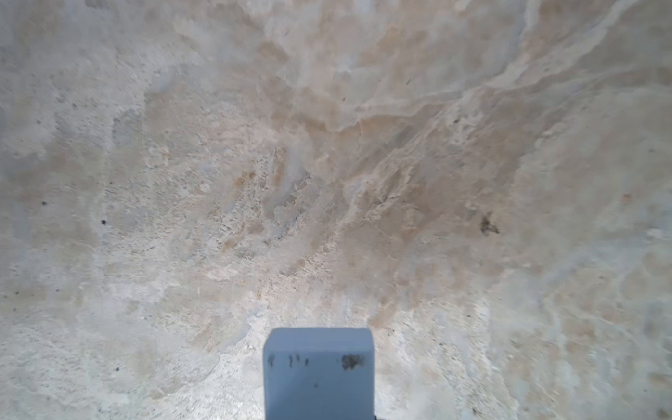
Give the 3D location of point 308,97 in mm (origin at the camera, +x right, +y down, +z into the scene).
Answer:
(-15, -53, 177)

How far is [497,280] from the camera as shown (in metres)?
0.17

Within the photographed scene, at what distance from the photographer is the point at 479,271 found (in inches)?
6.54

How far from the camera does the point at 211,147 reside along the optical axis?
17.8 centimetres

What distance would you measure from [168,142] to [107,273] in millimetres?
78

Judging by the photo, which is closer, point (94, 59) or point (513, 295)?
point (513, 295)

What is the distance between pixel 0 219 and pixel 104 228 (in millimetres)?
65

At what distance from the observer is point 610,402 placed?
0.520 feet

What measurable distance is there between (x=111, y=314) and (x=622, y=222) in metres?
0.27

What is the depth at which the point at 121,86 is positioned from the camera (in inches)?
7.21

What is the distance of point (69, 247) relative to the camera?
0.18 m

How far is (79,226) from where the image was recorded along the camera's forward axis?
0.592 ft

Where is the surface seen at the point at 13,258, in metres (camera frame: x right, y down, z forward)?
(-0.190, 0.026, 0.182)

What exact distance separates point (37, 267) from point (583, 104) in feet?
0.99

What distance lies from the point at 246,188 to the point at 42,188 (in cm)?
12.1

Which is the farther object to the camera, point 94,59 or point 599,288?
point 94,59

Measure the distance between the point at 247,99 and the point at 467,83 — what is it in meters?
0.11

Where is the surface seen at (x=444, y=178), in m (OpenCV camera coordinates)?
(0.054, -0.013, 0.170)

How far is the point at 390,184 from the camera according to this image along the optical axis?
0.17m

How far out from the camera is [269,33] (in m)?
0.18
